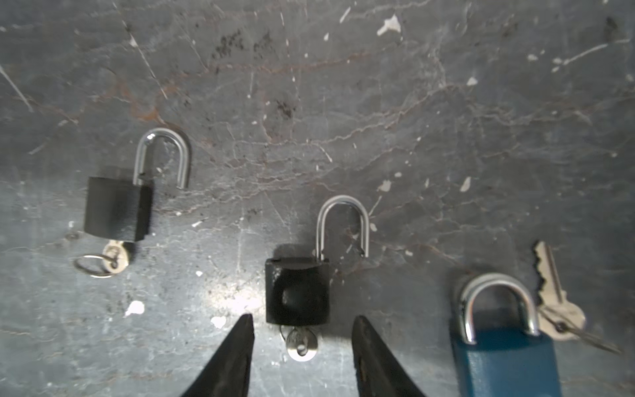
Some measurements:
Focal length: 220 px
1. Sharing only one half of the picture, left or right, which half would mostly leave out the key seen at (x=556, y=310)?
left
2. If this photo were flipped top-to-bottom, on which side would the key seen at (x=556, y=310) appear, right or left?
right
